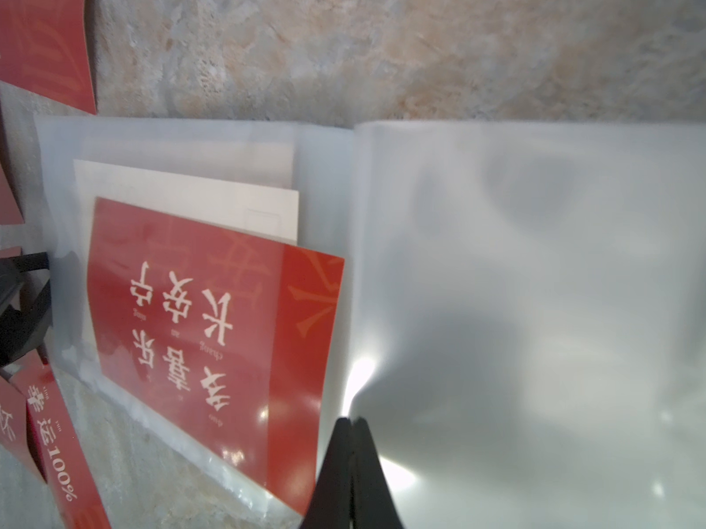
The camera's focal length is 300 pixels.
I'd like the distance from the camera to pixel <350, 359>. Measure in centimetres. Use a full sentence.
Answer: Pixel <350, 359> appears at a camera distance of 10.1 centimetres.
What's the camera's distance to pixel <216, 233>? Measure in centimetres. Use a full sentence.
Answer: Pixel <216, 233> appears at a camera distance of 11.6 centimetres.
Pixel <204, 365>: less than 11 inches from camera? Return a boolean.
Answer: true
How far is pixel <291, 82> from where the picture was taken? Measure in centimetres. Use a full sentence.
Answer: The distance from the camera to pixel <291, 82> is 11.9 centimetres.
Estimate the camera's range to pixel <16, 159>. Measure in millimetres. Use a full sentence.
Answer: In this image, the depth of pixel <16, 159> is roughly 214 millimetres.
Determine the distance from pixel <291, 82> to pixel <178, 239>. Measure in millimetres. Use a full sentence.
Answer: Pixel <178, 239> lies at a distance from pixel <291, 82> of about 75 millimetres.
